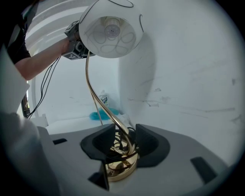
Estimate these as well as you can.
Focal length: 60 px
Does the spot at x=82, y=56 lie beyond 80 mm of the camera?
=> Yes
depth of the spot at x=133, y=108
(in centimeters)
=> Its depth is about 23.2 cm.
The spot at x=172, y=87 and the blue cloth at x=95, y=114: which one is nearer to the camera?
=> It looks like the spot at x=172, y=87 is nearer.
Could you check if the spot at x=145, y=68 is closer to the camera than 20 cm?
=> Yes
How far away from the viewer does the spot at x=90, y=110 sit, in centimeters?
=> 42.4 cm from the camera.
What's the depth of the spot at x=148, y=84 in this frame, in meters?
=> Approximately 0.142 m.
